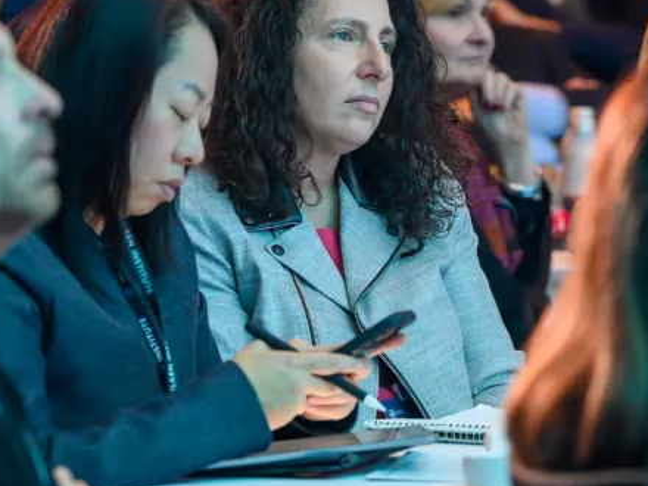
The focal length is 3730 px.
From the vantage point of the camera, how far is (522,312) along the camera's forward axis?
7.11m

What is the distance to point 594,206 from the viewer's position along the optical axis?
3099 millimetres

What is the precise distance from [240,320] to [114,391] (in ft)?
3.45

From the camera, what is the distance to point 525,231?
7.58 metres

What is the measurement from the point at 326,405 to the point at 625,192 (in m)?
2.00

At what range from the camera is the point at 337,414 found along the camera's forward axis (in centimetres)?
505

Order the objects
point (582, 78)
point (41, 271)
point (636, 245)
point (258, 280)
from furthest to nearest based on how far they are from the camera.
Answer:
point (582, 78) > point (258, 280) > point (41, 271) > point (636, 245)

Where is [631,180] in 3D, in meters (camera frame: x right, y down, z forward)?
(0.25, -0.05, 3.01)

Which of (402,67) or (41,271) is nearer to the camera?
(41,271)

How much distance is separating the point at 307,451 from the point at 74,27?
0.60 m

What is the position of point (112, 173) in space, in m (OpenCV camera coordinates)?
(-0.26, -0.09, 4.64)

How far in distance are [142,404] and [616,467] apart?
5.58 feet

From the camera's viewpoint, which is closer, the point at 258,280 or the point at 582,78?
the point at 258,280

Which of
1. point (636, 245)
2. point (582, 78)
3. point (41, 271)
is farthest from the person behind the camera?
point (582, 78)

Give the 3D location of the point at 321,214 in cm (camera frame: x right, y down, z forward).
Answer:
(0, -5, 594)

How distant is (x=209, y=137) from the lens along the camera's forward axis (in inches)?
234

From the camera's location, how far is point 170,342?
490cm

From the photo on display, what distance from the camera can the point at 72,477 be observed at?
13.9 ft

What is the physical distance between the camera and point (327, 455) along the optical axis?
4618mm

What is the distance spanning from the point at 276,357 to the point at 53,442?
310mm

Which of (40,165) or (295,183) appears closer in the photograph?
(40,165)

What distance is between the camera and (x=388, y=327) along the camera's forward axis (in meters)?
4.49

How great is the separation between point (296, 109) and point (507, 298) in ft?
3.82
